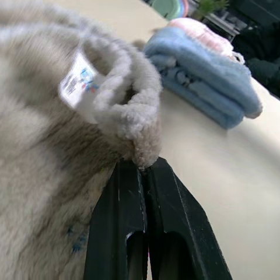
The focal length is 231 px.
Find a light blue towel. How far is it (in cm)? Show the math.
Pixel: (205, 75)
Endpoints: (150, 38), (259, 114)
Apparent size = sqrt((259 - 150)**2 + (114 - 38)**2) = 133 px
True size ~ 15.3 cm
Distance from the camera = focal length * true size / apparent size = 231 * 15.3 / 133 = 26.6 cm
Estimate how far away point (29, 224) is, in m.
0.076
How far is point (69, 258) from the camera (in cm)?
7.4
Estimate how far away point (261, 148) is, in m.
0.281
